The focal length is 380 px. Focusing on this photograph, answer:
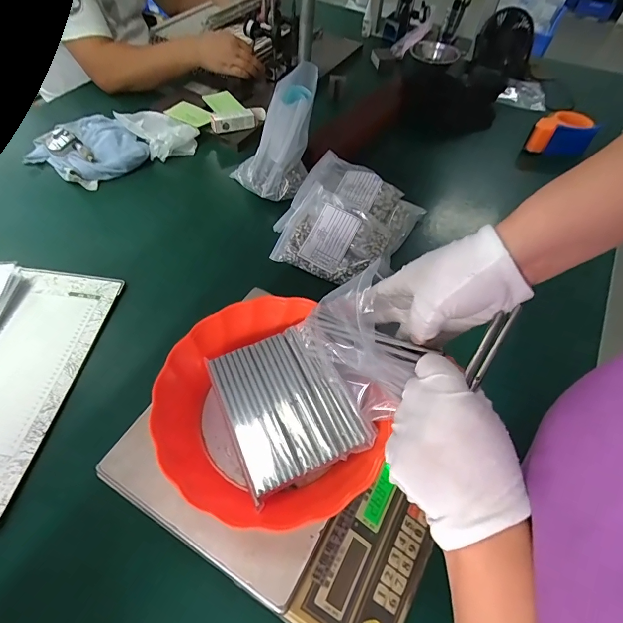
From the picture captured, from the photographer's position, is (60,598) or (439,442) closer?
(439,442)

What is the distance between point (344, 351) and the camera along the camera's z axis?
0.325 metres

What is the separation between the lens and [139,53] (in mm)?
836

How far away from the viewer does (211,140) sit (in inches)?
31.42

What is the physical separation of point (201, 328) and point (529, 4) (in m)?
2.091

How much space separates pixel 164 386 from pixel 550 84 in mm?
1131

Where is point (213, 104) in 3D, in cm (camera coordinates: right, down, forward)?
(-21.5, -45.7, 83.0)

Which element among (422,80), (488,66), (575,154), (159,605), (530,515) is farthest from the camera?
(488,66)

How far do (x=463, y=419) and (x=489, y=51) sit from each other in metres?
1.152

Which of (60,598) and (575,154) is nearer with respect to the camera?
(60,598)

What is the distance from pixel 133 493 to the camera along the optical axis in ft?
1.094

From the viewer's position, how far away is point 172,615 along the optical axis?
391 mm

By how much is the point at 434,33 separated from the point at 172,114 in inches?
31.56

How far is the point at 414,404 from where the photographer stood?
254 millimetres

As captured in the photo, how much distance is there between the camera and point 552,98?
0.936 metres

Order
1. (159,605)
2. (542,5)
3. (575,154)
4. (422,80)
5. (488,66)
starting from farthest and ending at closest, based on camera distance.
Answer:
1. (542,5)
2. (488,66)
3. (422,80)
4. (575,154)
5. (159,605)

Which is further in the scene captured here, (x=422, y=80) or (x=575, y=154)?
(x=422, y=80)

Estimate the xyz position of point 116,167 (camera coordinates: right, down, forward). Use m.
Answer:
(-0.370, -0.275, 0.716)

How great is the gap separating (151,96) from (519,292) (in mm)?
981

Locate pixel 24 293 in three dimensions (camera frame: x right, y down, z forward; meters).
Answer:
(-0.433, -0.027, 0.569)

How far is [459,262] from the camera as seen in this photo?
0.256 meters

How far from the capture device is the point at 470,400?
237 mm

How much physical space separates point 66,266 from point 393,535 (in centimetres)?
66.1
